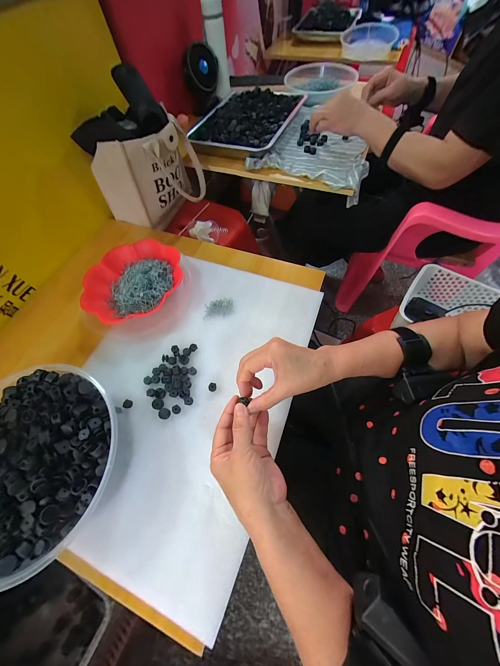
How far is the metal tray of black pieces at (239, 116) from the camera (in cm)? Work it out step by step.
Endpoints: (188, 138), (305, 96)
Actual span ≈ 34.7 cm
Apparent span = √((305 − 188)² + (138 − 96)²) = 124 px
Focal length ≈ 230 px
Depth = focal length × actual span / apparent span = 230 × 34.7 / 124 = 64.4 cm
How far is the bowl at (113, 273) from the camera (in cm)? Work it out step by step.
Endpoints: (82, 280), (182, 280)
Actual span ≈ 21.5 cm
Apparent span = 182 − 82 = 100 px
Depth = focal length × actual span / apparent span = 230 × 21.5 / 100 = 49.5 cm
